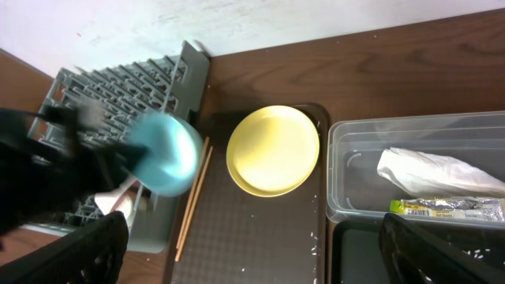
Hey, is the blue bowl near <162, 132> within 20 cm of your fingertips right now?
nope
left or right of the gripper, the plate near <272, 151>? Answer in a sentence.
It's right for the plate near <272, 151>.
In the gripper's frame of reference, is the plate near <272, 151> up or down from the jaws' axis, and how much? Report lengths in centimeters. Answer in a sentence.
The up/down move of the end effector in its own frame that lines it up with the plate near <272, 151> is 15.8 cm down.
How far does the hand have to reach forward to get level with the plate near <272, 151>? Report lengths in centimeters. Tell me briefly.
About 38.2 cm.
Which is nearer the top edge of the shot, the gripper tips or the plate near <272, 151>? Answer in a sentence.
The plate near <272, 151> is nearer the top of the shot than the gripper tips.
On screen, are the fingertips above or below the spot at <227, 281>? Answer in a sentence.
In the frame, the fingertips are above the spot at <227, 281>.
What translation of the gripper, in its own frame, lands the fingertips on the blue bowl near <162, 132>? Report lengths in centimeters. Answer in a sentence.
You'd move 14.5 cm to the left, 8.9 cm down and 30.9 cm forward.
